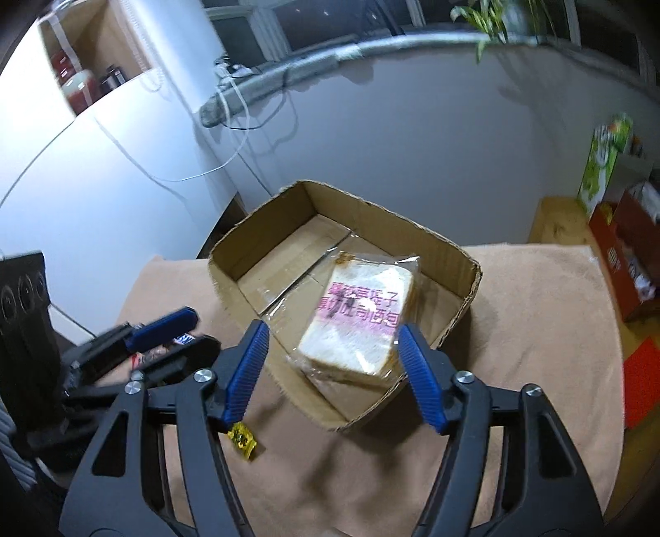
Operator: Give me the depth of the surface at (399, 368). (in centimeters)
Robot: 18.0 centimeters
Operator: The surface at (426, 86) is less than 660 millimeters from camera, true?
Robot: Yes
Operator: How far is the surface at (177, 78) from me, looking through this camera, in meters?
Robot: 0.491 meters
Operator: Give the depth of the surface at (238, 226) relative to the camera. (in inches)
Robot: 12.0 inches
